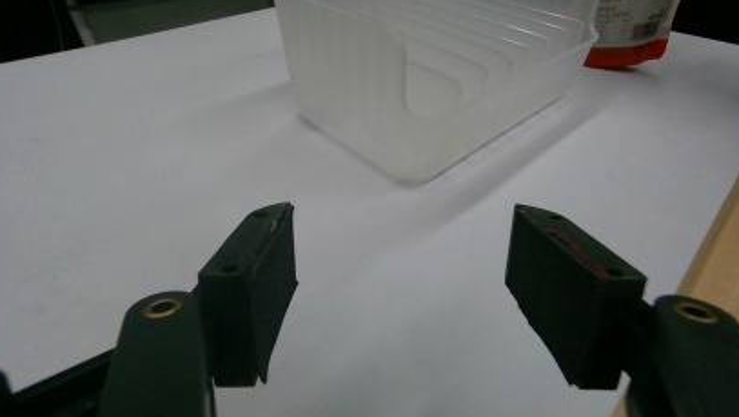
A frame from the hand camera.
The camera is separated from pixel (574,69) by 12.7 inches.
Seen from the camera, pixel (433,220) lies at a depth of 9.0 inches.
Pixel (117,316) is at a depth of 6.8 inches.
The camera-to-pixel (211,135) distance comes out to 11.2 inches.
